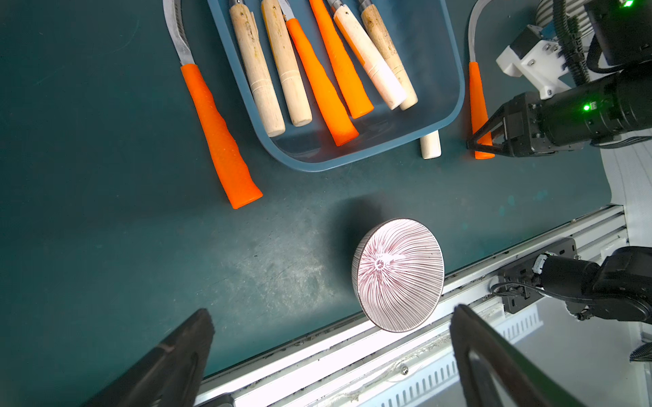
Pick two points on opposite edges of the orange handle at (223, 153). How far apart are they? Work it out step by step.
Real size ≈ 14.3 cm
Opposite edges: (181, 71), (248, 203)
Size in pixels = √((248 − 181)² + (203 − 71)²) = 148 px
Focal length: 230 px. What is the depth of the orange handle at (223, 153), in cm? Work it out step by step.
Distance = focal length × real size ÷ size in pixels = 230 × 14.3 ÷ 148 = 22.2 cm
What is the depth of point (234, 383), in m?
0.237
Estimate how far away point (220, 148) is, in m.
0.230
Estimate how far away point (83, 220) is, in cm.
20.5
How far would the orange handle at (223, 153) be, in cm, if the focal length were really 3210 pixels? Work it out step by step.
Distance = focal length × real size ÷ size in pixels = 3210 × 14.3 ÷ 148 = 310.2 cm
